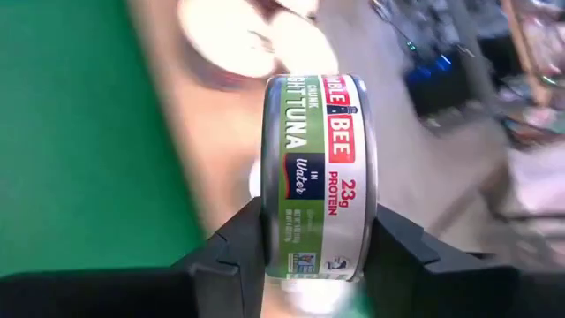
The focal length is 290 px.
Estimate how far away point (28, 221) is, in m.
0.201
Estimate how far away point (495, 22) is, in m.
2.245
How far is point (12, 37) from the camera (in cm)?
21.8
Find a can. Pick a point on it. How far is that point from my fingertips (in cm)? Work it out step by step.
Where the fingertips would meet: pixel (314, 208), depth ≈ 10.9 cm
Can: pixel (319, 146), depth ≈ 8.4 cm
Ahead = object depth − fingertip depth = 8.4 − 10.9 = -2.5 cm
Right of the fingertips ≈ -0.1 cm
Down from the fingertips ≈ -2.2 cm
Distance = √(ahead² + right² + down²) = √((-2.5)² + (-0.1)² + (-2.2)²) = 3.3 cm
